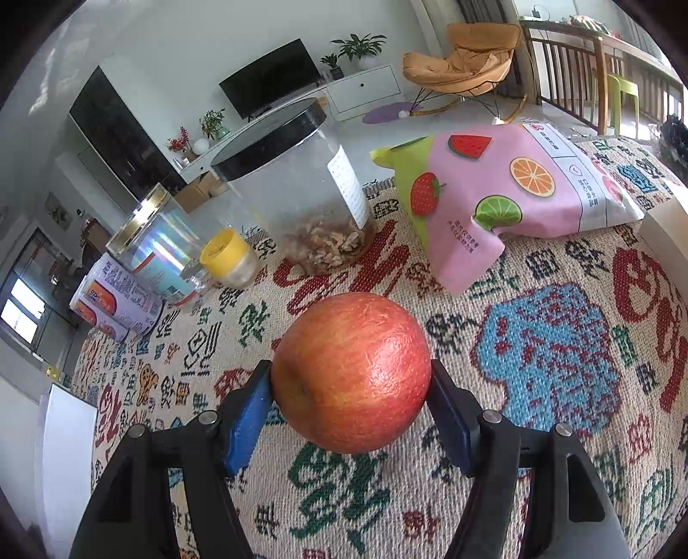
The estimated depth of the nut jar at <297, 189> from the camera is 6.2 inches.
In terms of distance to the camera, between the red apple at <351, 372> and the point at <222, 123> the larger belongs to the point at <222, 123>.
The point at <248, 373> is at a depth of 7.1 inches.
